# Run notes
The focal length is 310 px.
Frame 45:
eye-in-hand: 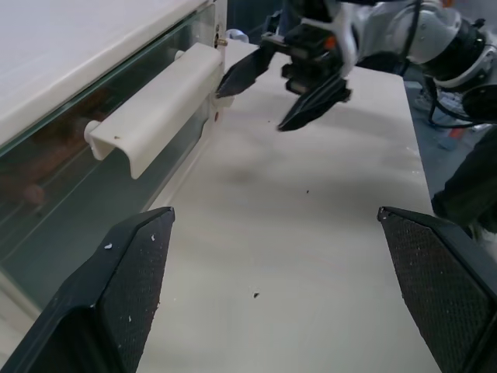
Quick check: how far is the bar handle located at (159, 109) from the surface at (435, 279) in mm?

Estimated: 165 mm.

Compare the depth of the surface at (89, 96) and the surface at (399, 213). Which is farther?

It's the surface at (89, 96).

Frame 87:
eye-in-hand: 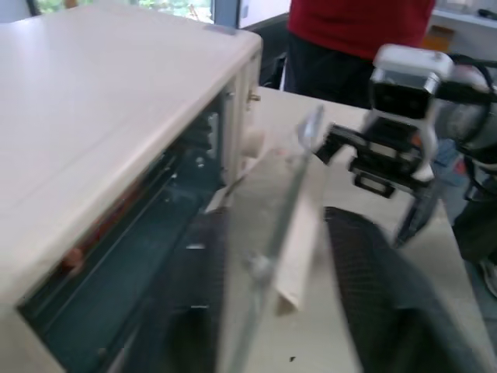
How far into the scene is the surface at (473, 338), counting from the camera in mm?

It's roughly 289 mm from the lens.

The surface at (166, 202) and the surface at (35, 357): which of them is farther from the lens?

The surface at (166, 202) is the farther one.

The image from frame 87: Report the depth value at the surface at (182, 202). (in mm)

Depth: 368 mm.

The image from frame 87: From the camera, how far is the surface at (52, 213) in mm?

Approximately 119 mm.

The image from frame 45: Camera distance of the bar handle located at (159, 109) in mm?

184 mm, roughly.

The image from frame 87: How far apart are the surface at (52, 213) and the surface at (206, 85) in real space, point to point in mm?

Around 133 mm, point to point.

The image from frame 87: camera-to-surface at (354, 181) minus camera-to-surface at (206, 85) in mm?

Around 96 mm deeper.

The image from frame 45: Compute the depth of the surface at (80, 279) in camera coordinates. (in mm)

About 63 mm from the camera.

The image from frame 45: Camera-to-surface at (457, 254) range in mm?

Maybe 67 mm.

